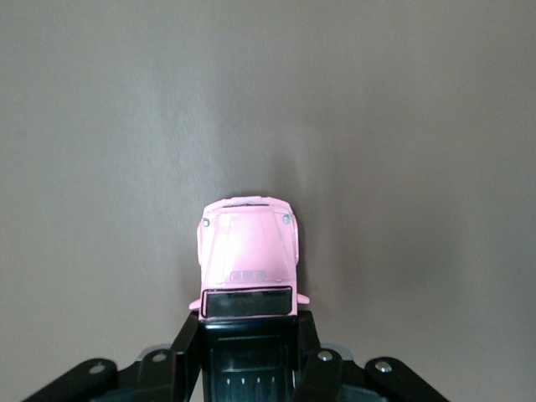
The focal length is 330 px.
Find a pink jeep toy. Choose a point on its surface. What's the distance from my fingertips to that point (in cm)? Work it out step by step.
Where the fingertips would meet: at (250, 327), depth: about 16.4 cm
Pink jeep toy: at (248, 255), depth: about 15.6 cm
Ahead = object depth - fingertip depth = 15.6 - 16.4 = -0.8 cm
Right of the fingertips: about 0.0 cm
Down from the fingertips: about -3.8 cm
Total distance = sqrt(ahead^2 + right^2 + down^2) = sqrt((-0.8)^2 + 0.0^2 + (-3.8)^2) = 3.9 cm
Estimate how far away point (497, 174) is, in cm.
18.2
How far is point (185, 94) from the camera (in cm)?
17.6
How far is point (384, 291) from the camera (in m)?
0.18
